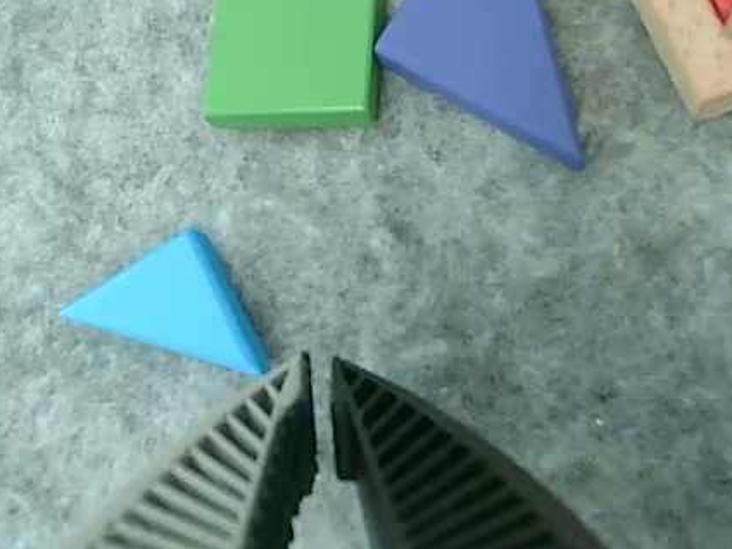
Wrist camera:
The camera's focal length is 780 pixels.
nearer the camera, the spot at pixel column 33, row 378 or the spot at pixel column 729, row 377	spot at pixel column 729, row 377
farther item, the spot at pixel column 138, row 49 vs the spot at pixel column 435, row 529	spot at pixel column 138, row 49
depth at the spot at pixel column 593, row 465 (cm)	13.9
